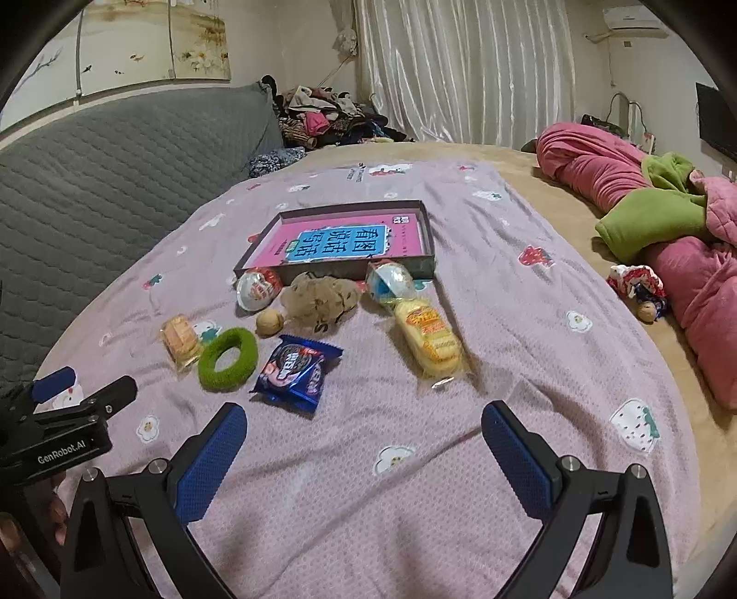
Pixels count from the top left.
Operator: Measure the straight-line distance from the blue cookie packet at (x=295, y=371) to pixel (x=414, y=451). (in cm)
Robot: 12.0
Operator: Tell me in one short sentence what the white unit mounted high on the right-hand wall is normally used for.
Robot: It is an air conditioner, used for cooling or heating a room.
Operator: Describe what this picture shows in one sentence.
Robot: Black grippers with blue pads reach over a bed with a pale patterned sheet, where packaged snacks, a green ring, a small pouch and a shallow tray are laid out, with bedding and a pile of clothes around them.
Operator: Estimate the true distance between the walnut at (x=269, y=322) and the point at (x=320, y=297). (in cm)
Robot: 7.3
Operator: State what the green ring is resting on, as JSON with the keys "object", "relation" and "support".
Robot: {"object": "green ring", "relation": "on", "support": "bed"}
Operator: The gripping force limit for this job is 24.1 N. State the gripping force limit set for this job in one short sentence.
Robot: The gripping force limit is 24.1 N.
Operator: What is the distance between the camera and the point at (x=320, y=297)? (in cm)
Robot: 28.6
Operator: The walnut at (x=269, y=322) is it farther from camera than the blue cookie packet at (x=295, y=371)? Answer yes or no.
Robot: yes
